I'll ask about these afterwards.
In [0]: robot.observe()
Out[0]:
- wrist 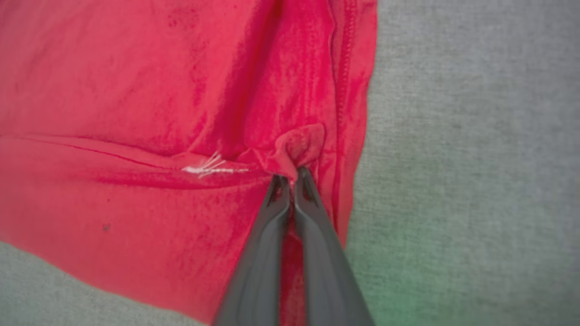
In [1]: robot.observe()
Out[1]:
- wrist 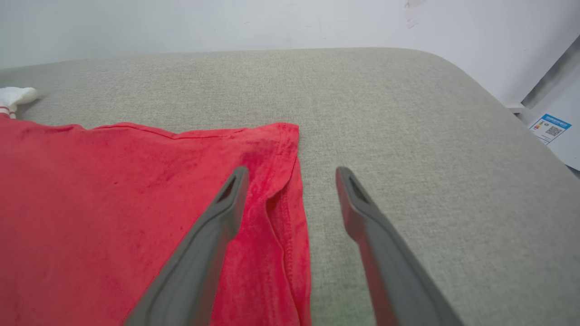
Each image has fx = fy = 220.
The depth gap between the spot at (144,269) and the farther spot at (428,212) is three centimetres.
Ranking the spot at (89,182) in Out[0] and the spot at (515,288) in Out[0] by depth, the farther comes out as the spot at (89,182) in Out[0].
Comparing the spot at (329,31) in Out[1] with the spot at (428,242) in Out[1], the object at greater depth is the spot at (329,31) in Out[1].
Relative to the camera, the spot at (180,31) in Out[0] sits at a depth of thirteen centimetres.
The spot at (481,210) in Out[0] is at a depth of nine centimetres.
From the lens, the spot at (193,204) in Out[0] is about eleven centimetres away.
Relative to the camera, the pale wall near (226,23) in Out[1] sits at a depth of forty-seven centimetres.
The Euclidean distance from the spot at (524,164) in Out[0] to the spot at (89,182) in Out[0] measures twenty-one centimetres.
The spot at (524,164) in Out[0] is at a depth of nine centimetres.
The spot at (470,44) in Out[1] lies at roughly fifty-four centimetres from the camera.
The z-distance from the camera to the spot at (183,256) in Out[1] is six centimetres.
